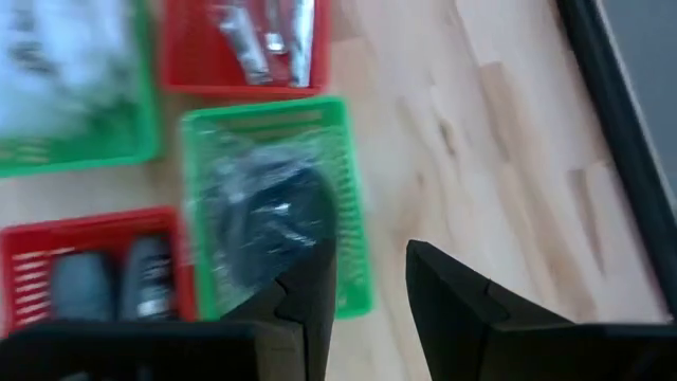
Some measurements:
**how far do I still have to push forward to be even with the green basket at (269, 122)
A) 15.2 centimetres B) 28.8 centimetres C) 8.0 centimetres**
A

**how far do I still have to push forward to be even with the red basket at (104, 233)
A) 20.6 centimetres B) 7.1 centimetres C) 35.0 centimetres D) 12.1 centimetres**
D

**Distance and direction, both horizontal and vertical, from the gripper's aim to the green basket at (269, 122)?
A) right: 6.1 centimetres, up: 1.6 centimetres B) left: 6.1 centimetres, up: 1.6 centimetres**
B

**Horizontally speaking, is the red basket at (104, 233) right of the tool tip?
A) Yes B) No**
B

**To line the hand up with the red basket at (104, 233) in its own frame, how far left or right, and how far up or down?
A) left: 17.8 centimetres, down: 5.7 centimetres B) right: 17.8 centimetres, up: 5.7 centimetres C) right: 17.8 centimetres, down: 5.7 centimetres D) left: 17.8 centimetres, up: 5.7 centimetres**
A

